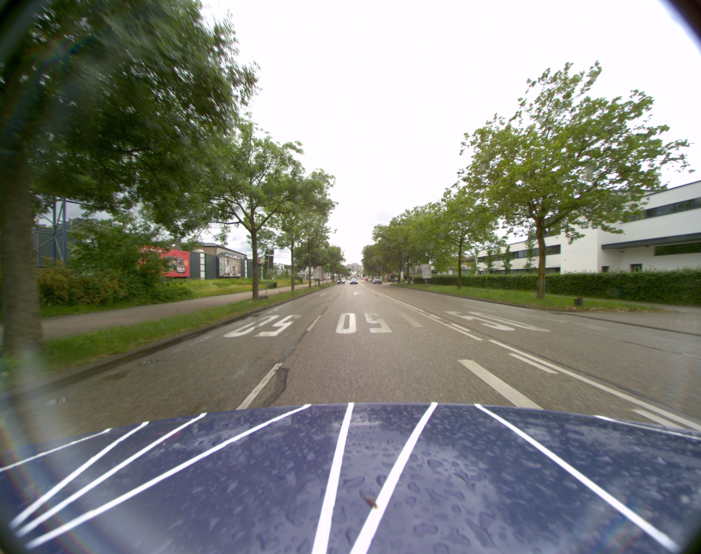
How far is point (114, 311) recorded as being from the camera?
38.1 feet

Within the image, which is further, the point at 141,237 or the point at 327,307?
the point at 141,237

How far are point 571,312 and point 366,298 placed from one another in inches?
483

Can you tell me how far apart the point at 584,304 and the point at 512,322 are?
271 inches

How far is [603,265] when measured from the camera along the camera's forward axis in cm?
2777

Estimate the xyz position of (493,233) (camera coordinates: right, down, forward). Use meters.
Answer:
(13.23, -4.30, 22.98)

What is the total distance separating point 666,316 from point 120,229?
2590 cm

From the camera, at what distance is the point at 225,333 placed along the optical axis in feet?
26.3

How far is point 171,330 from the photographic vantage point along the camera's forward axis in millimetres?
7231

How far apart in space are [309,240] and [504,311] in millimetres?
24644

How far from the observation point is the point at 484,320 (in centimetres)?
939

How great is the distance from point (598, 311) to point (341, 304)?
493 inches

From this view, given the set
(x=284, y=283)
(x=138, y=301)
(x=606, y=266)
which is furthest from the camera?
(x=284, y=283)

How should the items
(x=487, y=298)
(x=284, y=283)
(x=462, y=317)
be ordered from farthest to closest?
(x=284, y=283), (x=487, y=298), (x=462, y=317)

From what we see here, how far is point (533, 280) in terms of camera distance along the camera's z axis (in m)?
21.2

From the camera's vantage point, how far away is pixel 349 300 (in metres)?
17.5

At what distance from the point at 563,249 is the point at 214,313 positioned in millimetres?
40577

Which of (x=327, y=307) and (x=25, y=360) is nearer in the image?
(x=25, y=360)

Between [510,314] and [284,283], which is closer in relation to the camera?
[510,314]

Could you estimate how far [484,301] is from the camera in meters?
17.8

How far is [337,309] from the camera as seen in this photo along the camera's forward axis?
1272cm

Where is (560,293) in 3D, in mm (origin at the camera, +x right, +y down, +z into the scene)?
(15751, 1025, 18611)

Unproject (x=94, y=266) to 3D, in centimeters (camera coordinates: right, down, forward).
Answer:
(-1341, -72, 1282)
